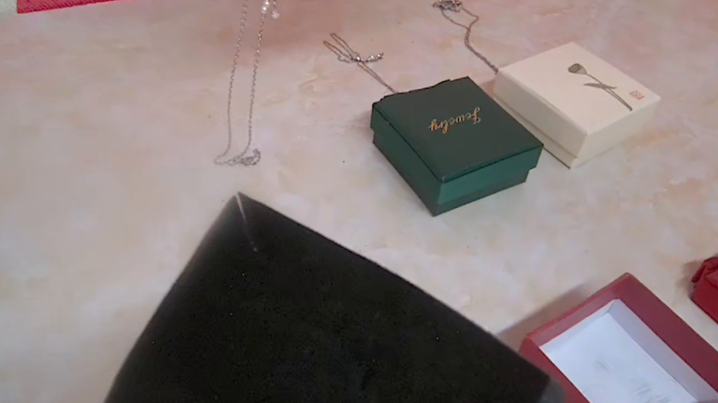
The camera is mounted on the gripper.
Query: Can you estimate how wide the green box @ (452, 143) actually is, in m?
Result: 0.086 metres
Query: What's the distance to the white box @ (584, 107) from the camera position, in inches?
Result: 16.3 inches
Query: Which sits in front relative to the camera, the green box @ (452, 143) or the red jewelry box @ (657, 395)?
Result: The red jewelry box
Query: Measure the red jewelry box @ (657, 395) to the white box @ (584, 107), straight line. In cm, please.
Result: 19.8 centimetres
